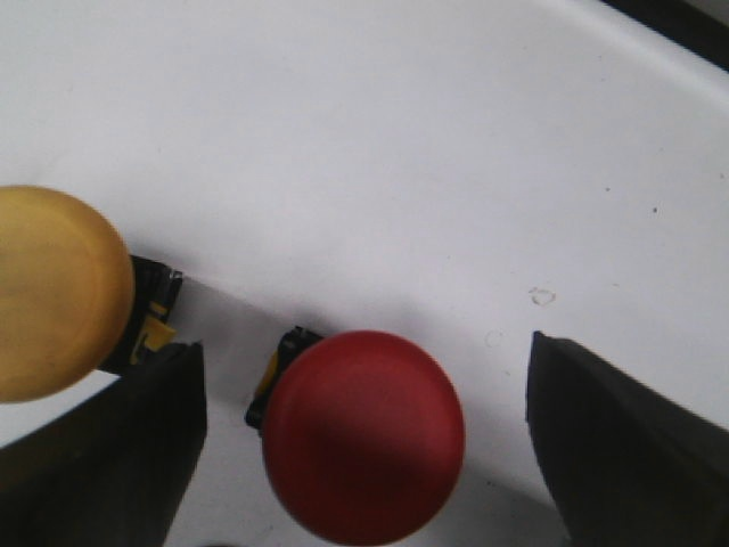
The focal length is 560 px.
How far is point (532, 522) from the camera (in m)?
0.181
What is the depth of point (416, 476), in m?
0.104
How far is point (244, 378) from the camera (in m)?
0.173
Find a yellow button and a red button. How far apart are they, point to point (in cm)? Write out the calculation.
Yellow button: pixel (51, 291), depth ~ 9.8 cm
Red button: pixel (362, 435), depth ~ 10.4 cm
Offset in the image plane ~ 6.0 cm
Depth offset = 10.4 - 9.8 = 0.6 cm
Straight-line distance = sqrt(offset in the image plane**2 + depth offset**2) = sqrt(6.0**2 + 0.6**2) = 6.0 cm
